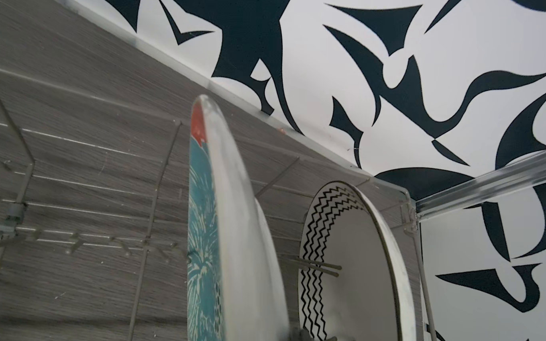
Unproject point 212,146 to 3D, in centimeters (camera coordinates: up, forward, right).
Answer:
(0.7, 9.0, -2.0)

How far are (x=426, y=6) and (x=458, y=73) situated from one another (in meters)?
0.108

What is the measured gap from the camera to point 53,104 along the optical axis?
0.323 m

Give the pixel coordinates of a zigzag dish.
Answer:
[359, 300]

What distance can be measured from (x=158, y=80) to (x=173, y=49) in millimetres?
62

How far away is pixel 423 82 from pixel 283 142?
0.747 ft

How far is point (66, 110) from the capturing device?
326 millimetres

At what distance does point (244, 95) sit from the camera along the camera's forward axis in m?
0.470

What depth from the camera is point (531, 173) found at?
451 mm

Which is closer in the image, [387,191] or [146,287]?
[146,287]

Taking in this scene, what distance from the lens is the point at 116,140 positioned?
338 millimetres

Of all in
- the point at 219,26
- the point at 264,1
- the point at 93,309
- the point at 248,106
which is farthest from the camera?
the point at 248,106

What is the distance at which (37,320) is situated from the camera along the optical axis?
0.240 meters

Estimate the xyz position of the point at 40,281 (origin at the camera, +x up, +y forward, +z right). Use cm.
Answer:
(-9.9, 25.3, -22.0)

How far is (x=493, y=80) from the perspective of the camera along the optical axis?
1.228 feet

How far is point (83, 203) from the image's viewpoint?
29.5cm

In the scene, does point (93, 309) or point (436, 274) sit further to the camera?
point (436, 274)

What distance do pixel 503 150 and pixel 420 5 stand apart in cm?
30.5
